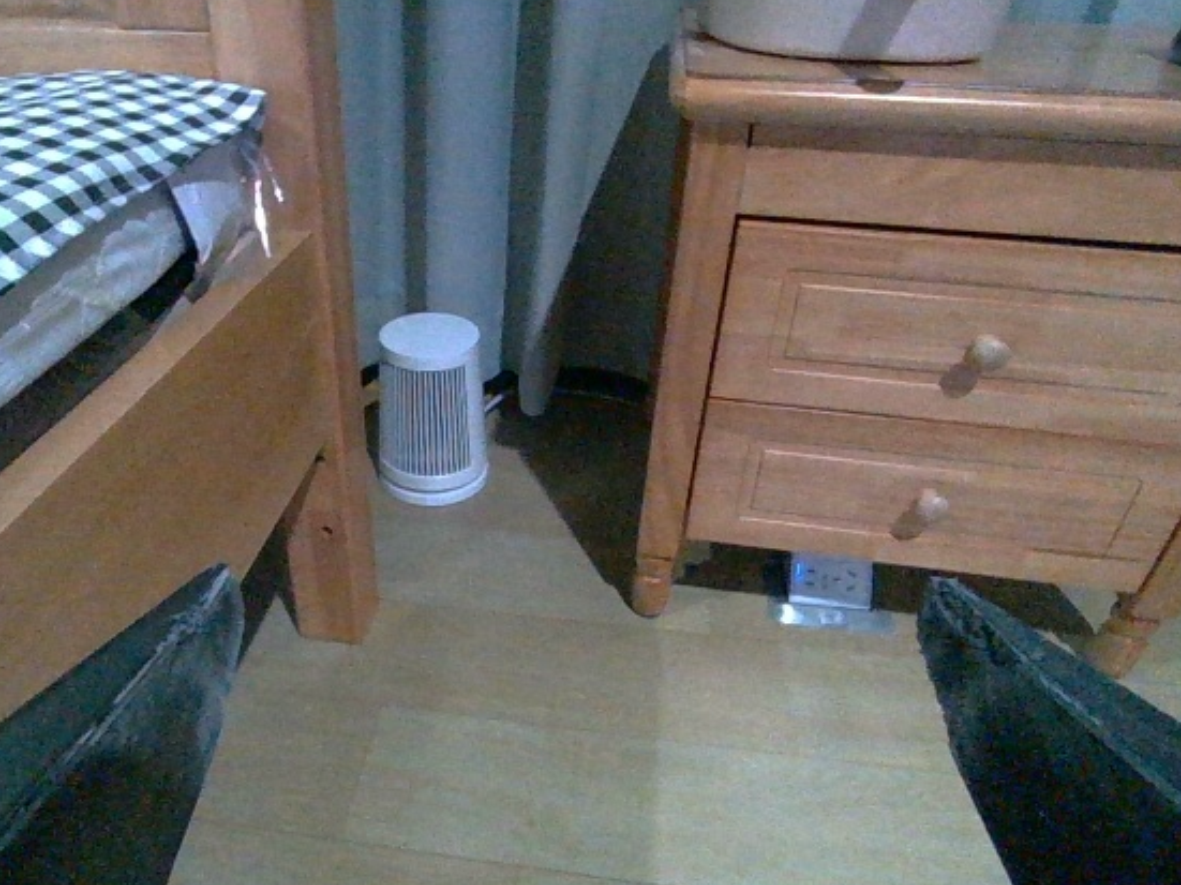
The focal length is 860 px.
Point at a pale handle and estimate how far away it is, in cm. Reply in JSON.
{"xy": [987, 356], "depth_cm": 61.1}
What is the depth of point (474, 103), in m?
0.860
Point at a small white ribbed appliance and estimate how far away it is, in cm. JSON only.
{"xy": [434, 463], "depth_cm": 97.6}
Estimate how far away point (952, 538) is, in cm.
70.4
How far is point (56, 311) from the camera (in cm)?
35.0
